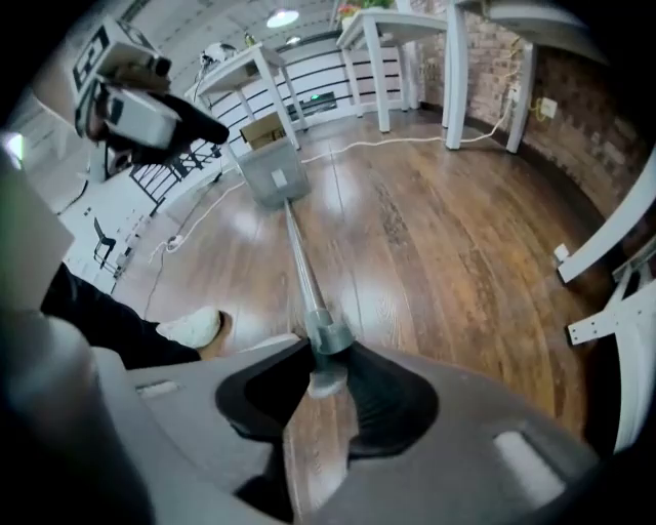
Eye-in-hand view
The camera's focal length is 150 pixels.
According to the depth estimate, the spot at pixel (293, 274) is 40.5 cm from the camera.
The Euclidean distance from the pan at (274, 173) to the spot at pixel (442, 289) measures 64.0 cm.
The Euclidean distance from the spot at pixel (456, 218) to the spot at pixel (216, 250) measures 87.3 cm.
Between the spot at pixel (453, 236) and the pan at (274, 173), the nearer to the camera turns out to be the spot at pixel (453, 236).
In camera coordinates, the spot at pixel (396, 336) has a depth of 26.7 cm.
